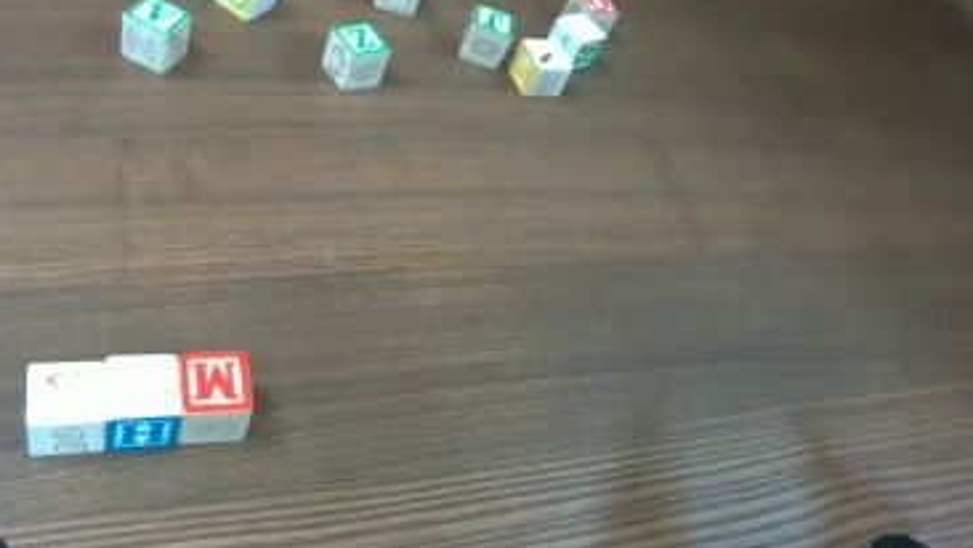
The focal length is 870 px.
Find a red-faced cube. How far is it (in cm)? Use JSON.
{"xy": [214, 371], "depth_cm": 38.1}
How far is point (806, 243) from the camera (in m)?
0.629
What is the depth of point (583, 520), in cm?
43.1
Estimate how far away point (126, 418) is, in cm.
35.7
